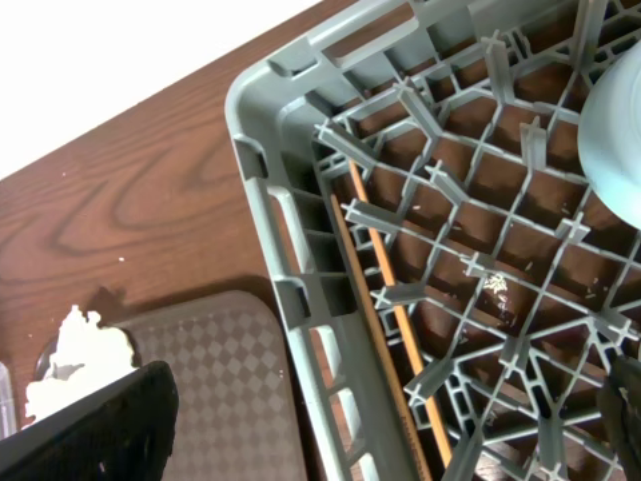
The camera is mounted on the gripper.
Question: Let me know the depth of the thin wooden chopstick @ <441, 434>.
[A] 55.7 centimeters
[B] 28.8 centimeters
[C] 208.9 centimeters
[D] 107.9 centimeters
Answer: B

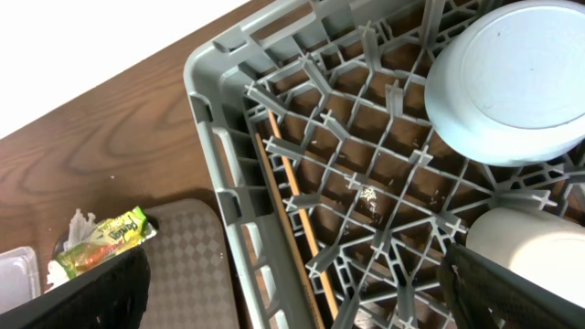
Question: Let me know the depth of the thin wooden chopstick @ <330, 296>.
[A] 28.8 centimeters
[B] 57.9 centimeters
Answer: A

